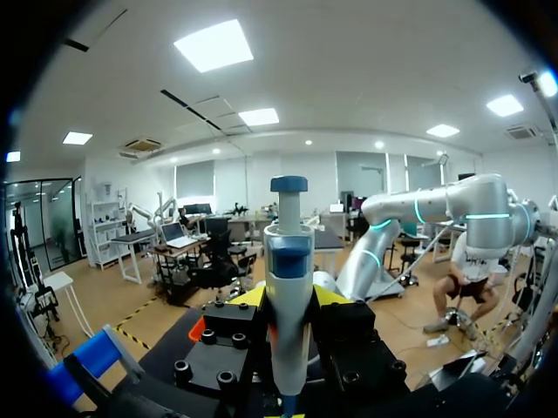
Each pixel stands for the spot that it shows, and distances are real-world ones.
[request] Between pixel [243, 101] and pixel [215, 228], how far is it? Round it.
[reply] roughly 241 centimeters
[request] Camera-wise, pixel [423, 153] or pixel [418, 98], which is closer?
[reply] Pretty sure it's pixel [418, 98].
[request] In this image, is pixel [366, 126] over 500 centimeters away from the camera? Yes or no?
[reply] No.
